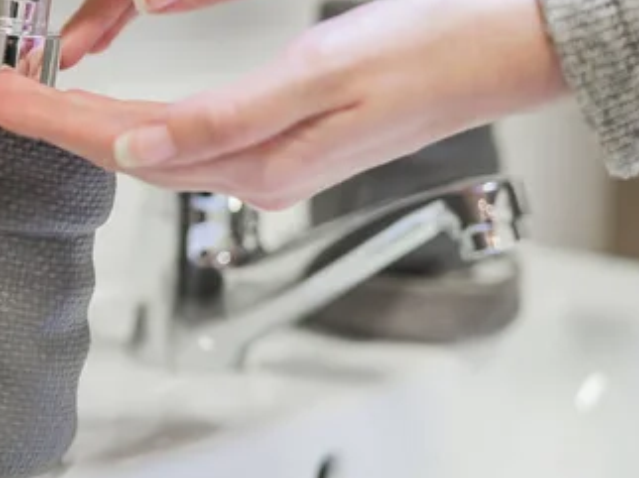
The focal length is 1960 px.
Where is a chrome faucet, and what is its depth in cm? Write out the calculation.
Pixel: (296, 272)
Edge pixels: (137, 320), (522, 193)
Size in pixels = √((522 − 137)² + (320 − 193)²) = 405 px
Physical size ≈ 16.2 cm
Depth = focal length × physical size ÷ size in pixels = 1960 × 16.2 ÷ 405 = 78.4 cm
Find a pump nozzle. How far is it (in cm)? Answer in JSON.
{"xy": [14, 6], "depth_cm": 59.7}
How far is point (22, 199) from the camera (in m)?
0.59
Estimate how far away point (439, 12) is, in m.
0.60
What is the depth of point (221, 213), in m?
0.78
